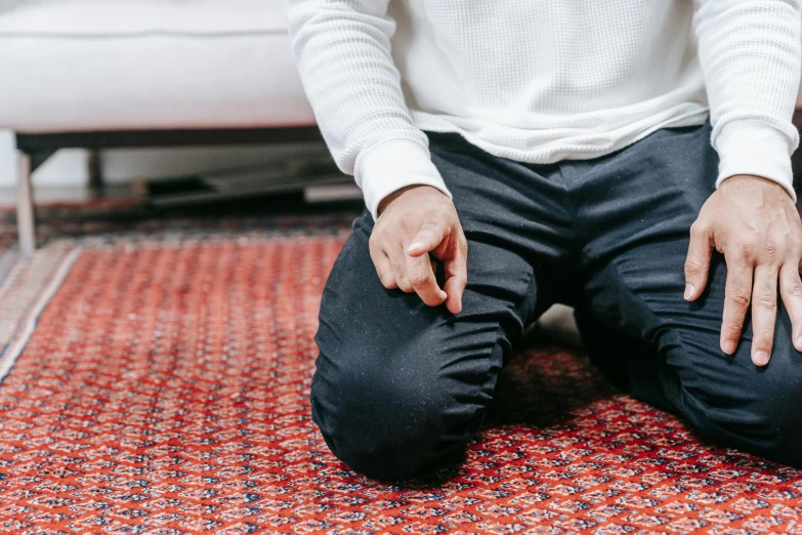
Jaw opening for the sofa leg at (25, 207)? [centimeters] A rough figure will do.
3
Could you tell me how long the sweater cuff at (394, 170) is in the real world? [centimeters] A rough figure will do.
8
What's the camera's distance to the sofa leg at (25, 207)? [centimeters] A rough figure will do.
218
